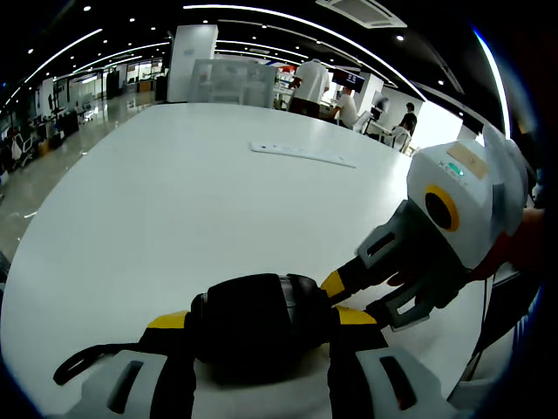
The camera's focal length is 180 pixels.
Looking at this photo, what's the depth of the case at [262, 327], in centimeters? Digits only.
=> 6.6
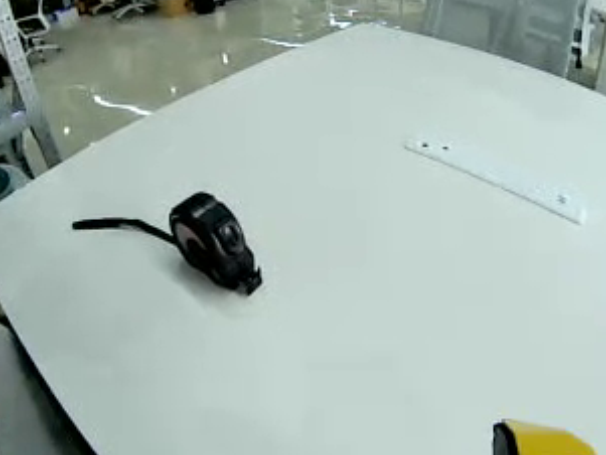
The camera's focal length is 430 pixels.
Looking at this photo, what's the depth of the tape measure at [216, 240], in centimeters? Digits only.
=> 40.6
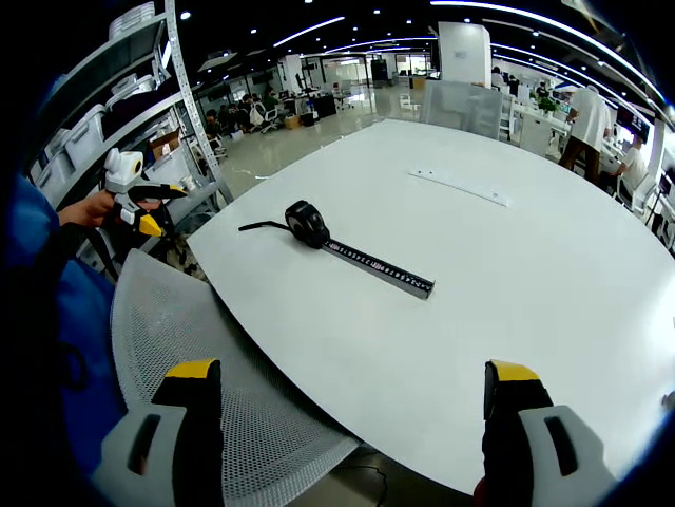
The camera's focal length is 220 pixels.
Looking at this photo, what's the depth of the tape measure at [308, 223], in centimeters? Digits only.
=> 41.0
